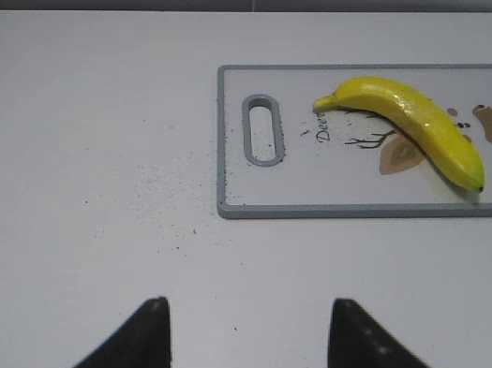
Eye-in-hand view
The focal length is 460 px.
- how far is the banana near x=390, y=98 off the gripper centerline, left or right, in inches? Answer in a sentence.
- Centering the tool tip on the banana near x=390, y=98 calls for a sideways translation of 5.8 in to the right.
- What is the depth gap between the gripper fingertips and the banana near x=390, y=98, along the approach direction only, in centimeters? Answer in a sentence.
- In the pointing direction, the distance still to close between the jaws and the banana near x=390, y=98 is 38.6 cm.
